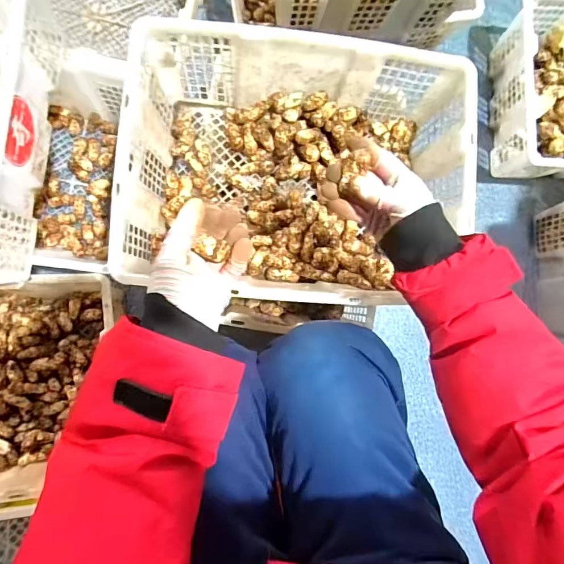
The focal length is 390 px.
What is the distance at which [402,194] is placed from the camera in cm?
39.5

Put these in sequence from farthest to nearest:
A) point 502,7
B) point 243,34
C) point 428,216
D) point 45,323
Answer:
point 502,7 > point 45,323 > point 243,34 > point 428,216

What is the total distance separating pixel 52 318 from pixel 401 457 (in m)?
0.658

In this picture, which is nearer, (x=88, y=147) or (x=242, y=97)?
(x=242, y=97)

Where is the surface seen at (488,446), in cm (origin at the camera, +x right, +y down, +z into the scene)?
(19.0, 15.2, 35.6)

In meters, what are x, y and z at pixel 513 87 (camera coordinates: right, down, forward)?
(0.470, -0.395, 0.786)

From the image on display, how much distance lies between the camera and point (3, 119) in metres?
0.493

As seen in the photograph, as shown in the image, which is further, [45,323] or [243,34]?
[45,323]

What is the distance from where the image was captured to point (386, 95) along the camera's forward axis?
62.2cm

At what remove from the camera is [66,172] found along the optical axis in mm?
787

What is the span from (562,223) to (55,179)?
1024mm

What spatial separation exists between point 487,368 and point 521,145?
24.33 inches

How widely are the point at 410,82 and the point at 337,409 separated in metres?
0.495

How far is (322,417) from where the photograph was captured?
1.160 ft

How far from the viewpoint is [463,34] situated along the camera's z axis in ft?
2.809

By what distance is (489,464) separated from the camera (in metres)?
0.356

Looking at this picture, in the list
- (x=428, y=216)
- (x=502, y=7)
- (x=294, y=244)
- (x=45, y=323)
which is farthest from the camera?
(x=502, y=7)

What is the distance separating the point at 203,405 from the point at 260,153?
46.3 cm

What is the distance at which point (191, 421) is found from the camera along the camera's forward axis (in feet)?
0.932

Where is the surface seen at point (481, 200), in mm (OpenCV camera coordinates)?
(439, -179, 851)

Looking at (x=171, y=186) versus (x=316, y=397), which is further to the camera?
(x=171, y=186)

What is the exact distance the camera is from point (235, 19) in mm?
699

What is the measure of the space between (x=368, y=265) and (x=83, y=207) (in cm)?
56.8
